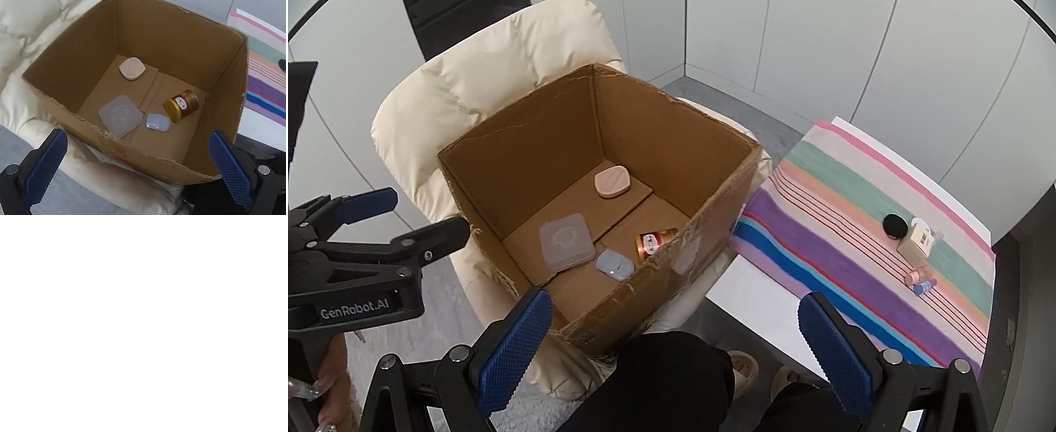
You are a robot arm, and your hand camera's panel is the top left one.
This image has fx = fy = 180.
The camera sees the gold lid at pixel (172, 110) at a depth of 0.40 meters.
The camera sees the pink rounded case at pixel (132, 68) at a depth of 0.48 meters.
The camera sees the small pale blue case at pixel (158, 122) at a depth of 0.41 meters.
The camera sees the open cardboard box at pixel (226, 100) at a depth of 0.30 meters.
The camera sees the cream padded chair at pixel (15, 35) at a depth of 0.34 meters.
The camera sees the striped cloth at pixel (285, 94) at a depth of 0.42 meters.
